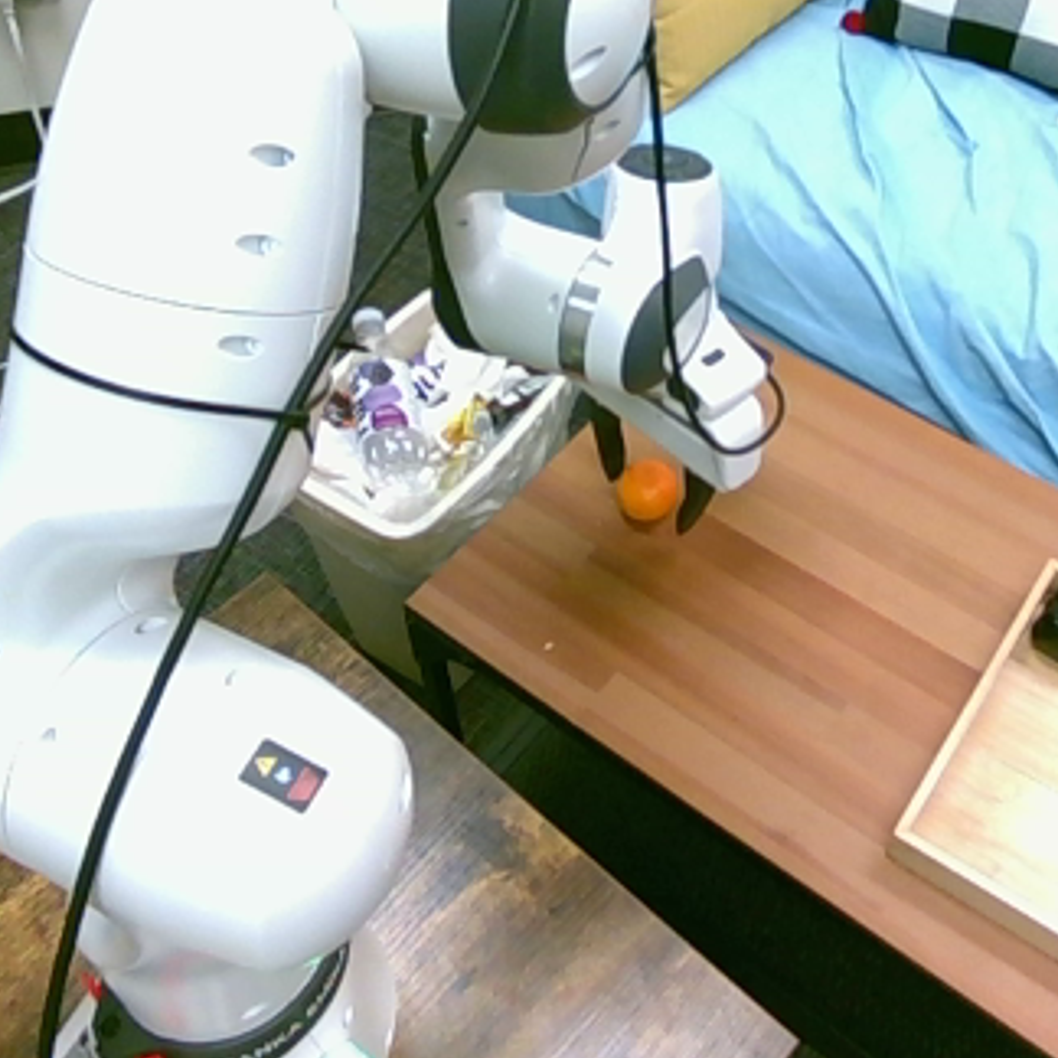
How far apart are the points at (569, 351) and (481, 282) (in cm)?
7.4
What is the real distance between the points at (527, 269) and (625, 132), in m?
0.220
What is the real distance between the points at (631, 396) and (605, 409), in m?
0.059
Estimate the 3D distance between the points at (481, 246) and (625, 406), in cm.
27.3
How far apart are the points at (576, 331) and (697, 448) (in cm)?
19.7
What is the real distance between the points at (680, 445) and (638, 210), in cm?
22.6
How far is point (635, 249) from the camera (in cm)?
85.8
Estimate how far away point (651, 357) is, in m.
0.846
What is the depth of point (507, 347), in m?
0.882
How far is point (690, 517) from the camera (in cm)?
107.9
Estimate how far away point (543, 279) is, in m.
0.858
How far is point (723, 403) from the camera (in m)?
0.950
